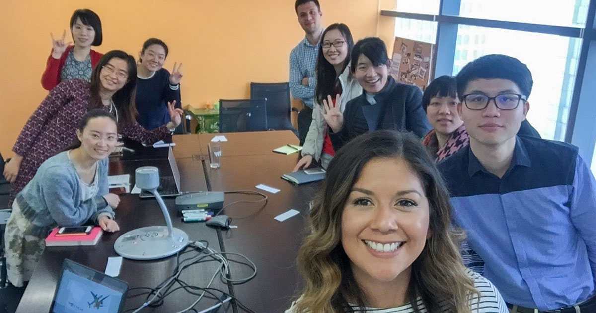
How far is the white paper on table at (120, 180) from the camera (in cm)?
261.7
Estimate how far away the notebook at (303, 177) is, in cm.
273.0
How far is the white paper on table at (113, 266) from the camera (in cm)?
172.8
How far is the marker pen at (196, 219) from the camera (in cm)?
215.8
